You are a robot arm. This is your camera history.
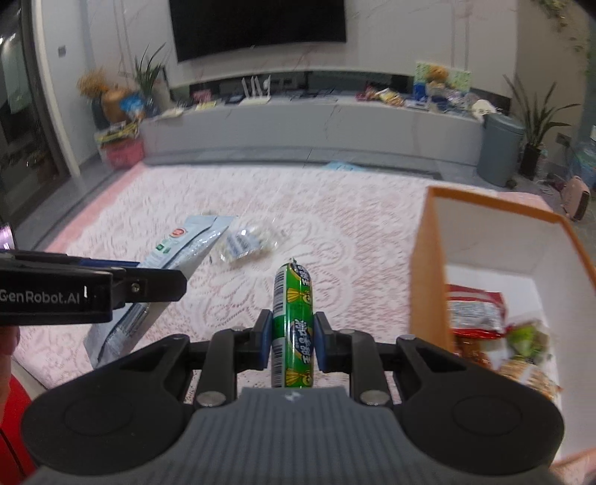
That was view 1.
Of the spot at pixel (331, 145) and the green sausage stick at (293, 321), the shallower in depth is the green sausage stick at (293, 321).
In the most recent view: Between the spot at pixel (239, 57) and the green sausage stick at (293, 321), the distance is 2.03 meters.
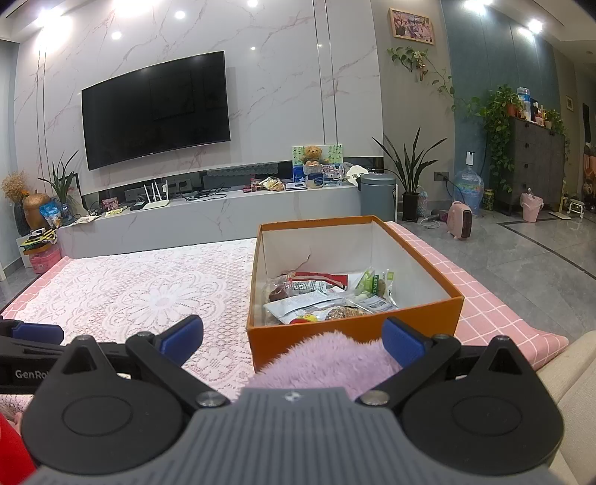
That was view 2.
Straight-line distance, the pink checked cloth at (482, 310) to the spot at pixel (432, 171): 2.14 meters.
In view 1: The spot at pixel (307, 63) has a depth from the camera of 1.53 meters.
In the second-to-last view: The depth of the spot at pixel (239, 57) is 1.57 meters.
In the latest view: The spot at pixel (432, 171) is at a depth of 2.16 meters.
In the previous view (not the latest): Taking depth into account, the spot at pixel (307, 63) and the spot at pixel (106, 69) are 1.84 meters apart.
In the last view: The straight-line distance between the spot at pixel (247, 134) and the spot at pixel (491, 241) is 1.91 meters.
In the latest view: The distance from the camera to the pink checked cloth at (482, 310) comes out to 0.38 meters.
